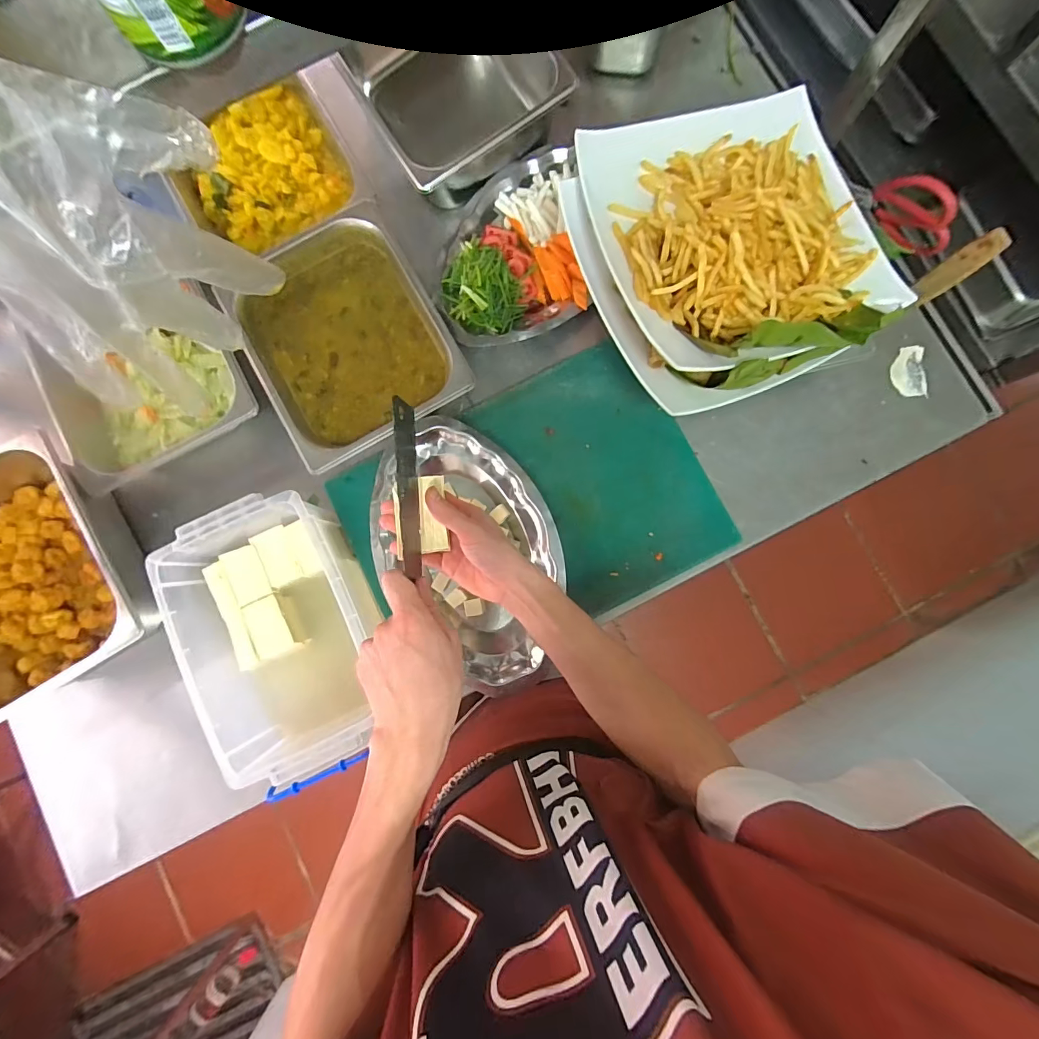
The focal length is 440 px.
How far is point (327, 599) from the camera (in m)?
0.53
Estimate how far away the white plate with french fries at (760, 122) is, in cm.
57.8
